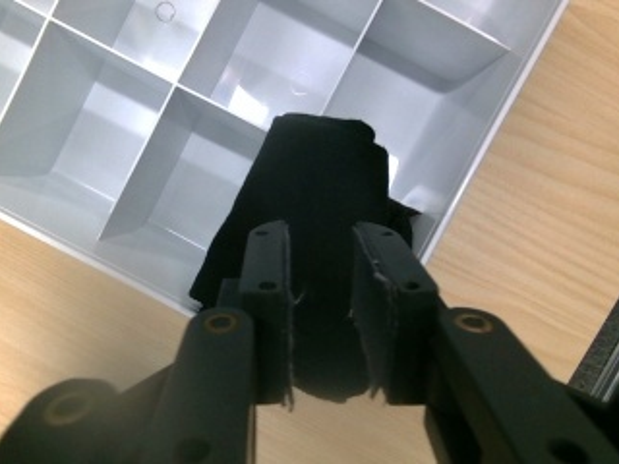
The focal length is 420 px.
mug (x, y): Not in this picture.
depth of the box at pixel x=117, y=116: 0.228 metres.
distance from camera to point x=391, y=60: 0.231 metres.
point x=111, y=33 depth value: 0.218 metres.
